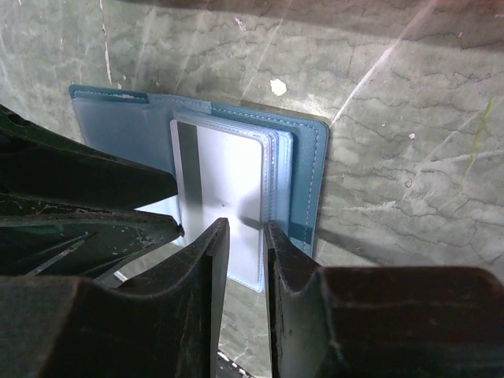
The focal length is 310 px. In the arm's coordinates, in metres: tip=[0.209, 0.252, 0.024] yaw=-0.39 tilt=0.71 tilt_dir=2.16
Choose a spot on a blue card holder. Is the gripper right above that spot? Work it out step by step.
Blue card holder: at (124, 124)
Spot straight below the gripper: (254, 219)
Offset right in the image ≈ -0.084 m
Offset up in the image ≈ 0.034 m
Image right, in the arm's axes = (cos(yaw), sin(yaw)) = (cos(-0.39), sin(-0.39)) = (0.925, -0.380)
Image up, in the arm's axes = (-sin(yaw), cos(yaw)) = (0.380, 0.925)
Move = offset right × image right + offset up × image up = -0.084 × (0.925, -0.380) + 0.034 × (0.380, 0.925) = (-0.065, 0.063) m
New position = tip + move = (0.209, 0.252) + (-0.065, 0.063) = (0.144, 0.315) m
Distance to move = √((-0.065)² + 0.063²) = 0.091 m
Lined up (within 0.02 m)? 0.091 ≥ 0.02, so no
